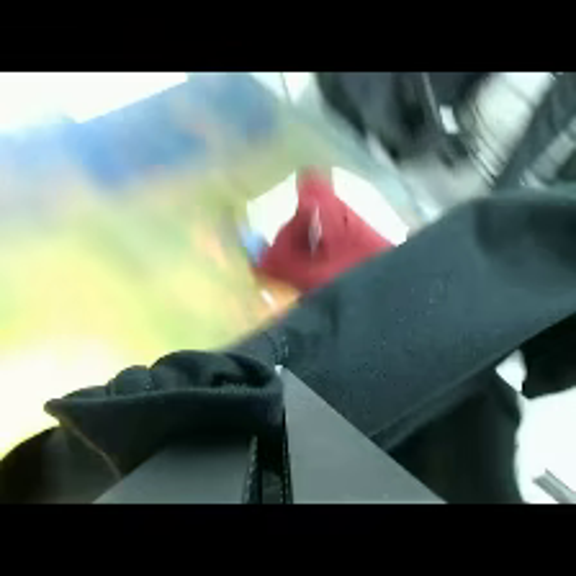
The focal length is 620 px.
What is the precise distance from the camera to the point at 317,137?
1220mm

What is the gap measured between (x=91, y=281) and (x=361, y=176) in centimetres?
60.4

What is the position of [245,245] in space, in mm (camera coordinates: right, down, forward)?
(-36, -81, 957)

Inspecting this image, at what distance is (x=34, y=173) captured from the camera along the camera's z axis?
885 millimetres

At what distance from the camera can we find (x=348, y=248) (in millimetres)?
895

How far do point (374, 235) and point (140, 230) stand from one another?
1.124 feet

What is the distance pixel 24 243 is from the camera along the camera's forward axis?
806 millimetres

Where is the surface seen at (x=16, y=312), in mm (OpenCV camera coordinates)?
(-303, 18, 744)

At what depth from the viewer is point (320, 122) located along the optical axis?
126.0cm

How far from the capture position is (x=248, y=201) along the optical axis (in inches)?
40.18

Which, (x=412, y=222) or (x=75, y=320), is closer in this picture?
(x=75, y=320)

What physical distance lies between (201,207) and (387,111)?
1.950 feet

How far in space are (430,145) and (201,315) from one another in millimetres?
778

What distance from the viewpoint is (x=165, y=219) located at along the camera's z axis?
929 millimetres

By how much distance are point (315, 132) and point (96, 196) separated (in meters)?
0.507

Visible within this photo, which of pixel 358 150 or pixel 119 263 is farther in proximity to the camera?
pixel 358 150

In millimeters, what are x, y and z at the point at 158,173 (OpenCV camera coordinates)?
(-176, -198, 985)

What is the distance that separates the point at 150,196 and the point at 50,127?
0.189m

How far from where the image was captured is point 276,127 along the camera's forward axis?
1.189 m

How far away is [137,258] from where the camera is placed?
2.833ft

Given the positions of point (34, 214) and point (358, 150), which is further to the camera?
point (358, 150)
